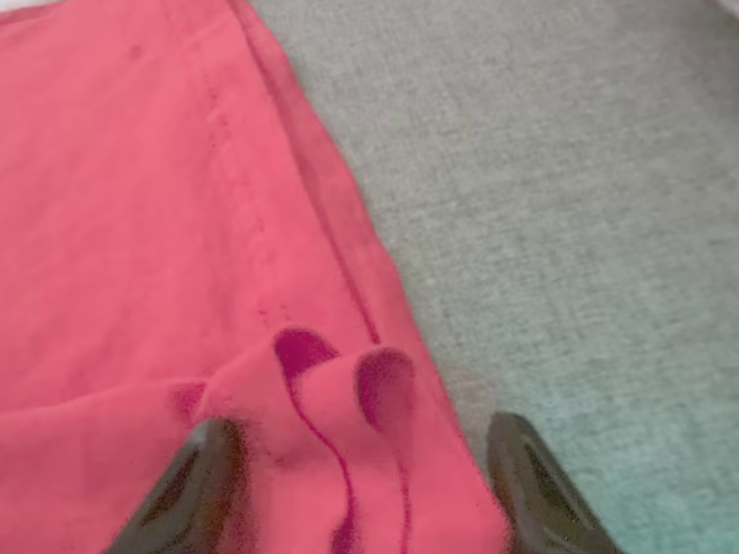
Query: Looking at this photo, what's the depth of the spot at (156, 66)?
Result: That's 17.5 centimetres.
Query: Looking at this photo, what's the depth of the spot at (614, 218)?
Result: That's 12.1 centimetres.
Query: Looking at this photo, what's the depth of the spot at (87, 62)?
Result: That's 18.7 centimetres.
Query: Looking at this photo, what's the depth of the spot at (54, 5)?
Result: That's 21.7 centimetres.
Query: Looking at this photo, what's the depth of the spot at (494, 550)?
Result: That's 8.1 centimetres.
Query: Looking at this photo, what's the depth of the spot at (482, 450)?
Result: That's 9.6 centimetres.
